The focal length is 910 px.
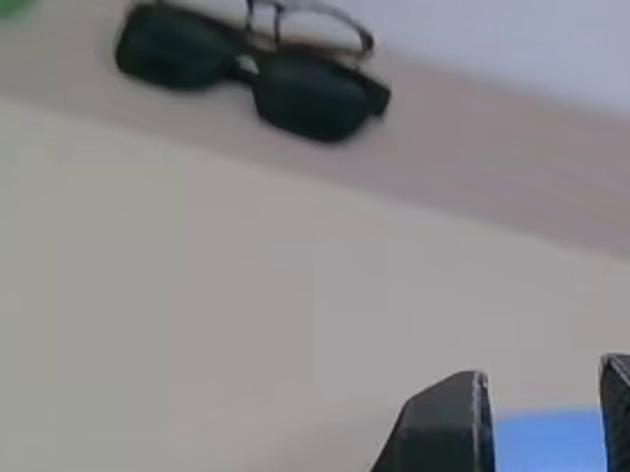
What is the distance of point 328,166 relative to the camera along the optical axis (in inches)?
16.82

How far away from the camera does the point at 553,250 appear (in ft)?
1.285

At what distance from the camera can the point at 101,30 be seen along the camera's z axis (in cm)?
51.5

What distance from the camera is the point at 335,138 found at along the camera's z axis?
1.489ft

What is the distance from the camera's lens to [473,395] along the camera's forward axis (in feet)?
0.265

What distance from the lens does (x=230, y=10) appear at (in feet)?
1.867

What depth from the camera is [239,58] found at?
0.474 m

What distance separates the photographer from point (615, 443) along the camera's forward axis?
86 millimetres
